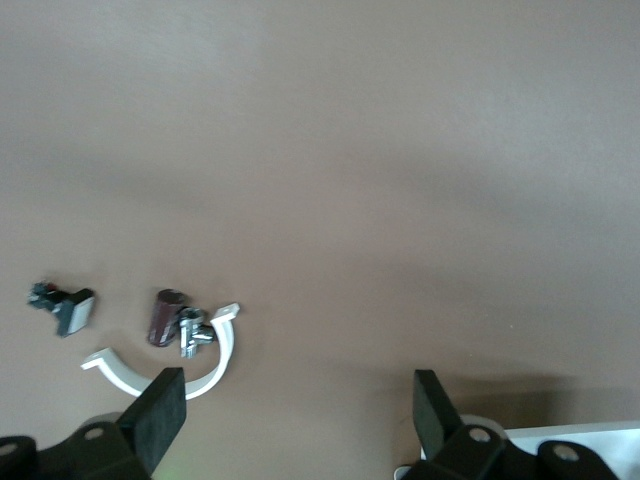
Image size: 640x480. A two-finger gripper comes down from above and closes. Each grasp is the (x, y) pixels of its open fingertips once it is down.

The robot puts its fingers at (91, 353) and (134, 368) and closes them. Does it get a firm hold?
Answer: No

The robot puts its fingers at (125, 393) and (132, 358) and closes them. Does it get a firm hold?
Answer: Yes

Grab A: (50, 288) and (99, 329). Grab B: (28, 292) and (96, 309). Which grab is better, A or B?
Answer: B

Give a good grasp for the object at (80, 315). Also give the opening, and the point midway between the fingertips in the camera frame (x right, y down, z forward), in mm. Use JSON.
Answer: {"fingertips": [[23, 297], [100, 315]], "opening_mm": 87, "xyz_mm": [-300, 71, 441]}

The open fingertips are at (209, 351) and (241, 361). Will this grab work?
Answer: Yes

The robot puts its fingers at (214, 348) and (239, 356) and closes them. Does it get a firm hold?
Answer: Yes

